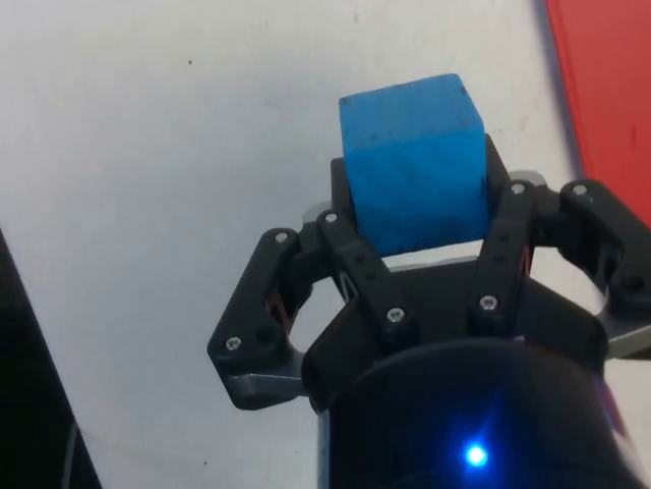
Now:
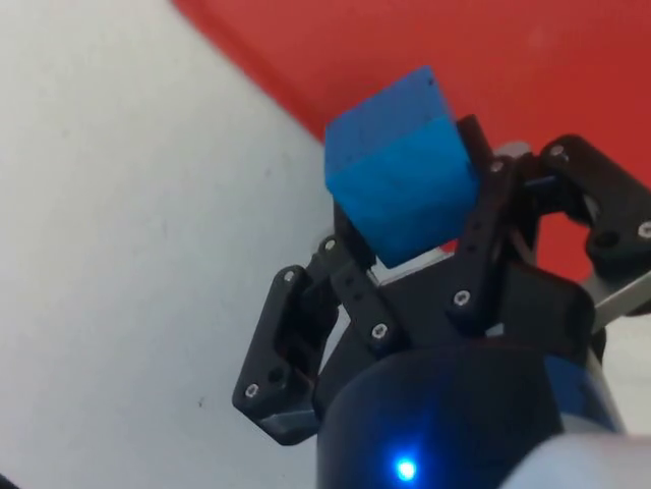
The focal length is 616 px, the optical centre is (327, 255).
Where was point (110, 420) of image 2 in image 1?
[193, 306]
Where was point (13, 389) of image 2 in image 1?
[121, 240]
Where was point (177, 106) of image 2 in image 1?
[468, 39]
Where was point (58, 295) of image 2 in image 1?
[236, 165]
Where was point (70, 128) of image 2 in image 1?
[363, 17]
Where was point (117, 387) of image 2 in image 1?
[224, 276]
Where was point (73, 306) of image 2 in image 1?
[243, 181]
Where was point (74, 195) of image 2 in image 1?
[322, 78]
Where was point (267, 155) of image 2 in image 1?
[510, 115]
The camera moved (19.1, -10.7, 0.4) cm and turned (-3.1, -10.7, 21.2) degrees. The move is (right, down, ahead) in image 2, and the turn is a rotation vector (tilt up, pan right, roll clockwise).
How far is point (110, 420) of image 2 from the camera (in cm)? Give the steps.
In image 1: (193, 306)
Lens distortion: small
Corrected for the turn = (193, 306) rotated by (3.1, 10.7, -21.2) degrees = (329, 296)
Disparity in x = 329 − 110 = 219 px
Pixels from centre = 329 − 327 = 2 px
Depth = (focal length × move right − pixels from centre × move ahead) / disparity = (616 × 19.1 − 2 × 0.4) / 219 = (11765.6 − 0.8) / 219 = 11764.8 / 219 = 53.7 cm
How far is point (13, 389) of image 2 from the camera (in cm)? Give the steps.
In image 1: (121, 240)
Lens distortion: small
Corrected for the turn = (121, 240) rotated by (3.1, 10.7, -21.2) degrees = (242, 260)
Disparity in x = 242 − 13 = 229 px
Pixels from centre = 242 − 327 = -85 px
Depth = (focal length × move right − pixels from centre × move ahead) / disparity = (616 × 19.1 − (-85) × 0.4) / 229 = (11765.6 − (-34)) / 229 = 11799.6 / 229 = 51.5 cm
